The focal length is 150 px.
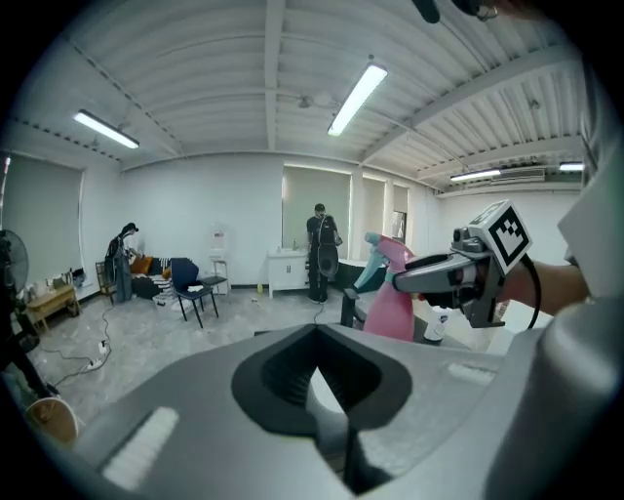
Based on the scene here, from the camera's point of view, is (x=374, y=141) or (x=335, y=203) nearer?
(x=374, y=141)

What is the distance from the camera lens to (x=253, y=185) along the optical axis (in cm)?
252.9

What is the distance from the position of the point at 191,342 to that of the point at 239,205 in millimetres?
2281

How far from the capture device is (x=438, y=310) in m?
0.44

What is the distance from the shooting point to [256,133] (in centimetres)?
201.6

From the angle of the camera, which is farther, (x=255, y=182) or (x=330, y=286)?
(x=330, y=286)

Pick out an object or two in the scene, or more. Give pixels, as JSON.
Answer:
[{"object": "bottle", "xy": [390, 306]}]

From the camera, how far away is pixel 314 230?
2.19 m

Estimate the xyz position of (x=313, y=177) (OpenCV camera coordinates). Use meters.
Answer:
(0.012, -1.508, 2.831)

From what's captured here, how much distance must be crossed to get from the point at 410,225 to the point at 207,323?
467.5 centimetres

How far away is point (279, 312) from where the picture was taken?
6.604 ft

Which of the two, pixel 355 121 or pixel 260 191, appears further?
pixel 260 191

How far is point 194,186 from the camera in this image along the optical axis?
2225 mm

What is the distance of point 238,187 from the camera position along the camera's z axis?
2.46 meters

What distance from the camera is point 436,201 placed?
3503mm

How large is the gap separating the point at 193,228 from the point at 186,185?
0.86 meters

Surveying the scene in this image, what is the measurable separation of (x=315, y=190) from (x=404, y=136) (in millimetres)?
1858

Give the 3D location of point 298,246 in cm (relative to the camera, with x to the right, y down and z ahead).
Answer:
(-28.5, -8.0, 296.0)
